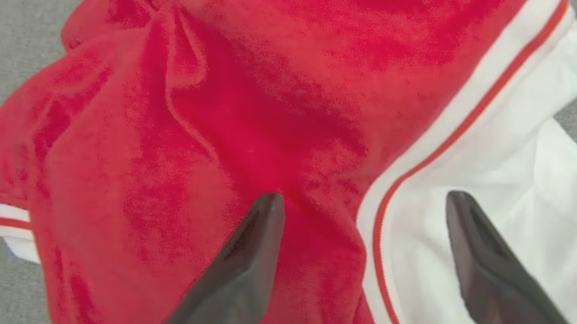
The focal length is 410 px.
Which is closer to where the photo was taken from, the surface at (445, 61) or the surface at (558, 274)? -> surface at (445, 61)
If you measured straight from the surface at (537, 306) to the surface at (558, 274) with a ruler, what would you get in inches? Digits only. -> 3.5
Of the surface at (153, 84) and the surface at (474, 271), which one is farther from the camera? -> surface at (153, 84)
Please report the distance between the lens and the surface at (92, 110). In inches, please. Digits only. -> 4.8
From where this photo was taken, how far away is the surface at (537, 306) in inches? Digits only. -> 2.5
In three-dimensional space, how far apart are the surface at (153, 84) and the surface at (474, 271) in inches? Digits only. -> 3.7
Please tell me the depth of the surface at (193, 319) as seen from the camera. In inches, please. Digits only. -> 2.8
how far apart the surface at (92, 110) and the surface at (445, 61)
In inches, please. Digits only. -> 3.8
